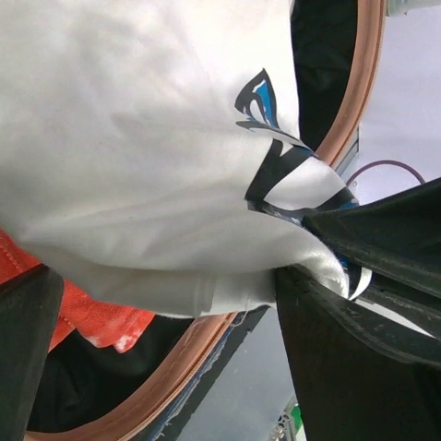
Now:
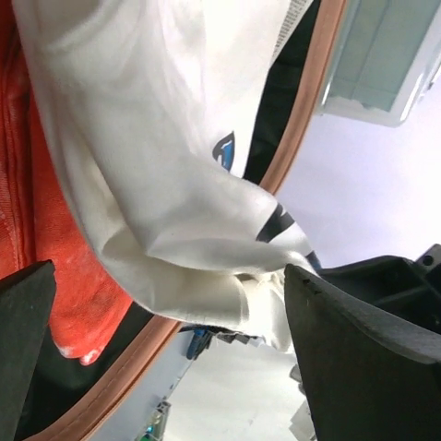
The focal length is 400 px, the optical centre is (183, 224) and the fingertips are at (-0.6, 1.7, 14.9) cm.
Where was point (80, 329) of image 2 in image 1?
[98, 319]
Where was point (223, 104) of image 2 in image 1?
[234, 35]
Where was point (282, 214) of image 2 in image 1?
[283, 154]
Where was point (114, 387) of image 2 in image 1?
[176, 370]
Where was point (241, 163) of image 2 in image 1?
[290, 103]
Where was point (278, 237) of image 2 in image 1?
[280, 185]
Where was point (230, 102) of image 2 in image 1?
[243, 32]
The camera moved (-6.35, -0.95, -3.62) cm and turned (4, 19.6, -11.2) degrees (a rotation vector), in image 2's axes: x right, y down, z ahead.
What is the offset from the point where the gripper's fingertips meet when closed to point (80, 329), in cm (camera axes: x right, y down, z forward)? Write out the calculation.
Same point in image 1: (98, 319)
Lens distortion: small
With the camera's turn undone = (98, 319) rotated by (-4, -19.6, 11.2) degrees = (-90, 330)
Parallax in x = -90 - 80 = -170 px
Pixels from centre = -90 - 183 = -273 px
Depth = (focal length * move right - pixels from centre * move ahead) / parallax = (400 * (-6.35) - (-273) * (-3.62)) / (-170) = (-2540 - 988.26) / (-170) = -3528.26 / (-170) = 20.8 cm
Right of the camera = (x - centre x) * depth / focal length = (80 - 183) * 20.8 / 400 = -5.4 cm
Down from the camera = (y - centre y) * depth / focal length = (329 - 224) * 20.8 / 400 = 5.5 cm
From the fingertips = (right, down, depth) - fingertips = (-5.4, 5.5, 20.8) - (-0.6, 1.7, 14.9) = (-4.8, 3.8, 5.9) cm
Would closing now pinch that exact spot? no
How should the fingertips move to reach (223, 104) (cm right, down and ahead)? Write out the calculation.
Same point in image 1: (234, 35)
Lens distortion: small
With the camera's turn undone = (234, 35) rotated by (-4, -19.6, 11.2) degrees = (129, 68)
Parallax in x = 129 - 223 = -94 px
Pixels from centre = 129 - 183 = -54 px
Depth = (focal length * move right - pixels from centre * move ahead) / parallax = (400 * (-6.35) - (-54) * (-3.62)) / (-94) = (-2540 - 195.48) / (-94) = -2735.48 / (-94) = 29.1 cm
Right of the camera = (x - centre x) * depth / focal length = (223 - 183) * 29.1 / 400 = 2.9 cm
Down from the camera = (y - centre y) * depth / focal length = (104 - 224) * 29.1 / 400 = -8.7 cm
From the fingertips = (right, down, depth) - fingertips = (2.9, -8.7, 29.1) - (-0.6, 1.7, 14.9) = (3.5, -10.4, 14.2) cm
Would closing now pinch that exact spot? no
